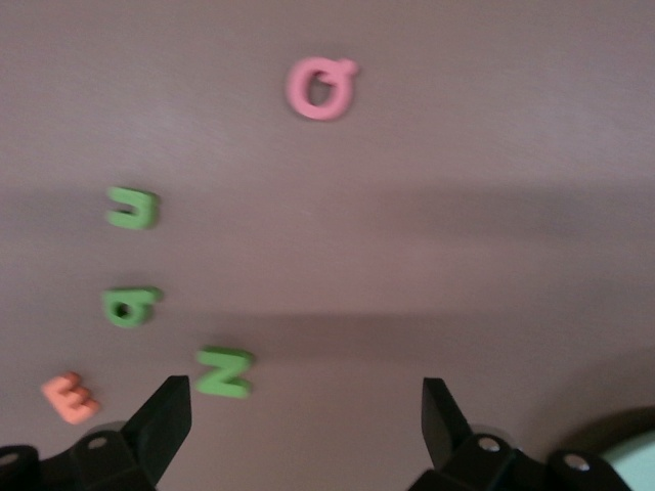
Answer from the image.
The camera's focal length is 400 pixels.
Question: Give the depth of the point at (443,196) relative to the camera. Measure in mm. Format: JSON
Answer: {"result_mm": 232}

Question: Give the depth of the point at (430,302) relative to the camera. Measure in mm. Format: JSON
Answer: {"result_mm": 245}

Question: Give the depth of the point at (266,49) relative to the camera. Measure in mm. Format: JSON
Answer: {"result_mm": 220}

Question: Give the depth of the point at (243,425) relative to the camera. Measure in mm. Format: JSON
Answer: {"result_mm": 270}

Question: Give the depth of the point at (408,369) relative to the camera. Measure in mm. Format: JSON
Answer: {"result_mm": 255}

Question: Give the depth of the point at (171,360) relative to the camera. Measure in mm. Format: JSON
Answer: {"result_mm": 262}

